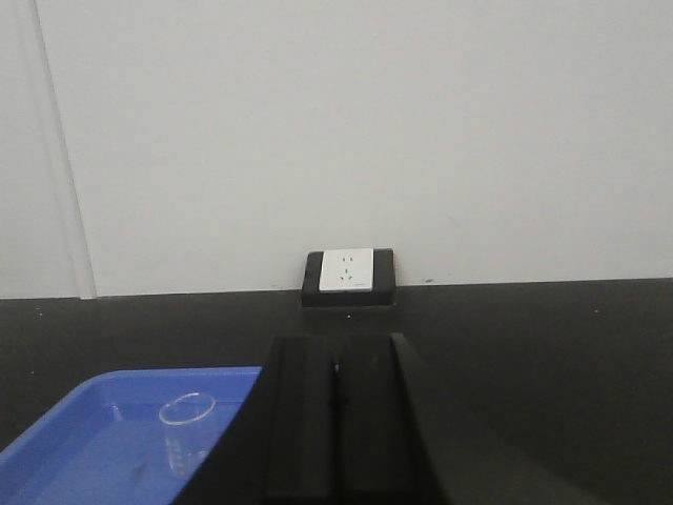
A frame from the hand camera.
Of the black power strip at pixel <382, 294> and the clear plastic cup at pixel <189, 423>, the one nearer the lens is the clear plastic cup.
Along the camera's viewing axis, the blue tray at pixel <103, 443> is 517 mm out.
